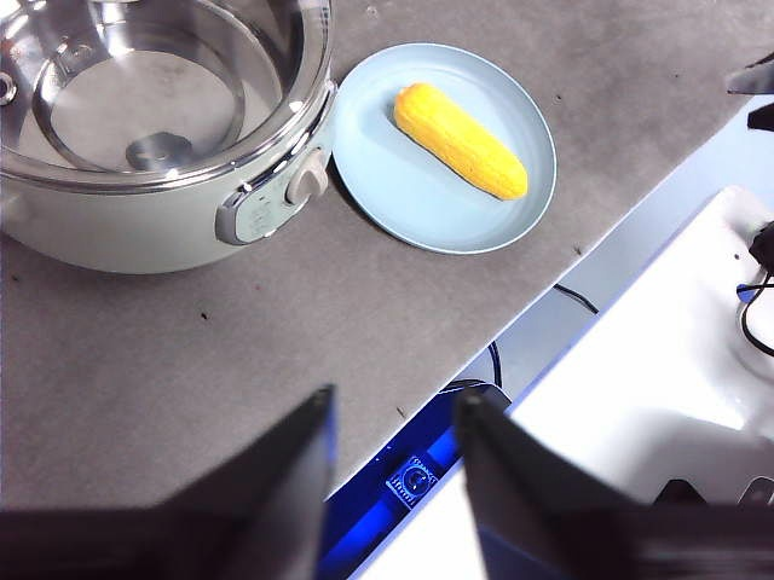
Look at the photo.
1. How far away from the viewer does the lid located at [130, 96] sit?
Roughly 15.7 inches
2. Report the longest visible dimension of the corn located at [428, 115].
Roughly 5.3 inches
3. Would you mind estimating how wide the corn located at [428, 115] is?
Roughly 1.7 inches
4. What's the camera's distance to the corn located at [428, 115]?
Roughly 17.7 inches
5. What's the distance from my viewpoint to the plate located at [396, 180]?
Roughly 17.8 inches
